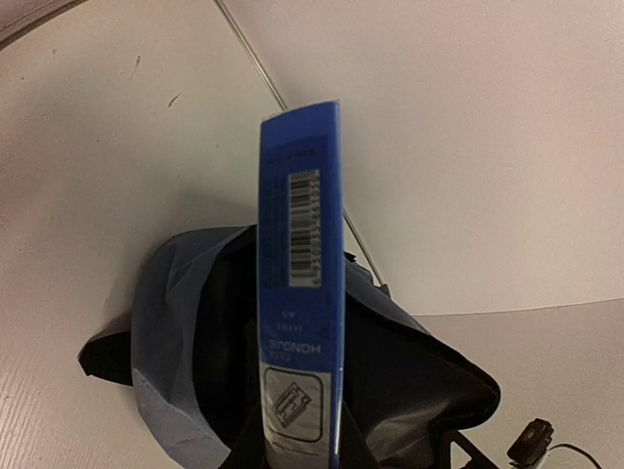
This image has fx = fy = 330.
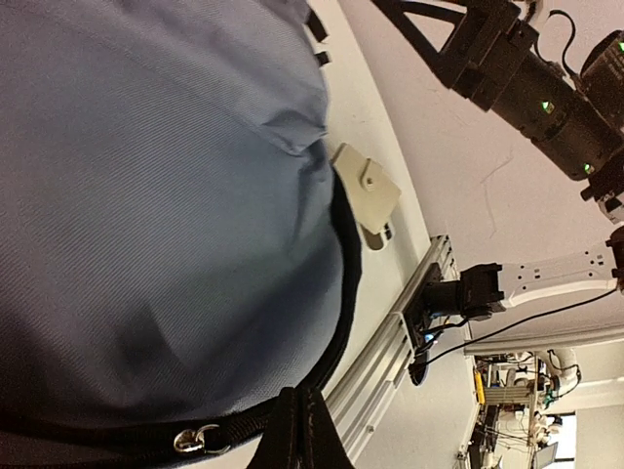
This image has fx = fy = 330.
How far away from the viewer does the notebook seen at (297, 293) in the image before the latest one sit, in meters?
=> Around 0.066 metres.
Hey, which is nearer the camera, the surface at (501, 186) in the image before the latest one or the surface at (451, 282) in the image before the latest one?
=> It's the surface at (501, 186) in the image before the latest one.
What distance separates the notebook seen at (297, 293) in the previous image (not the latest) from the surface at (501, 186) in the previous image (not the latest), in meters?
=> 0.654 metres or so.
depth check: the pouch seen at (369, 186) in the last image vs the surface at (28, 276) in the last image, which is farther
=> I'd go with the pouch seen at (369, 186) in the last image.
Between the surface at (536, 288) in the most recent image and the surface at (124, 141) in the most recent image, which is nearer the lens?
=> The surface at (124, 141) in the most recent image is the nearer one.
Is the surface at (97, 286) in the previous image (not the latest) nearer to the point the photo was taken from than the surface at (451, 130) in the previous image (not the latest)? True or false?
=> True.
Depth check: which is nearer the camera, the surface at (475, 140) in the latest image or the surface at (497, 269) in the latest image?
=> The surface at (497, 269) in the latest image is the nearer one.
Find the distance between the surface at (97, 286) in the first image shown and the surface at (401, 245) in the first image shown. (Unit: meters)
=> Estimated: 0.692 metres.
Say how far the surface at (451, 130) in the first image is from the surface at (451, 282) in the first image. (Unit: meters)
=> roughly 0.497 metres
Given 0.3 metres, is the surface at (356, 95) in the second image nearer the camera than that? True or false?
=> False.
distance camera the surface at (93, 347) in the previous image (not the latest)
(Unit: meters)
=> It's 0.232 metres away.
